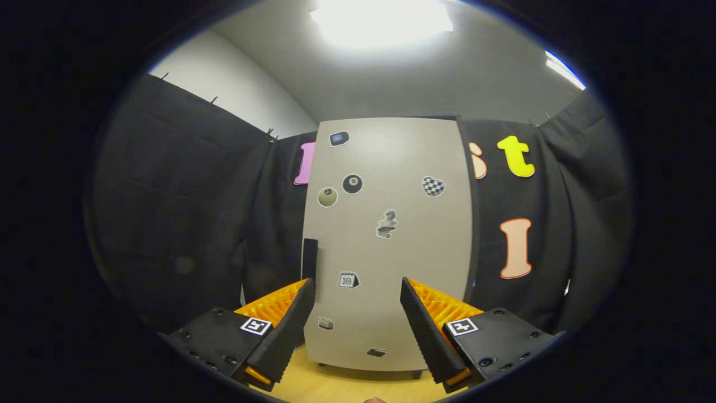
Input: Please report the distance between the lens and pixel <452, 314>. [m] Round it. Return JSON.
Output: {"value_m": 0.08}
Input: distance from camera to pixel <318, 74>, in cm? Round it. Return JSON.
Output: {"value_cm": 143}
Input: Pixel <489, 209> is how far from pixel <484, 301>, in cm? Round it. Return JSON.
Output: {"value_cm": 42}
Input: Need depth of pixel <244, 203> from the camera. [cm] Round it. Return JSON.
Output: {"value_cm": 88}
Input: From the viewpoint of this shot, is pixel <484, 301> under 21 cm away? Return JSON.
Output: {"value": false}
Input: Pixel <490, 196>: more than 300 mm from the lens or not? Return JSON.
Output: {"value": true}
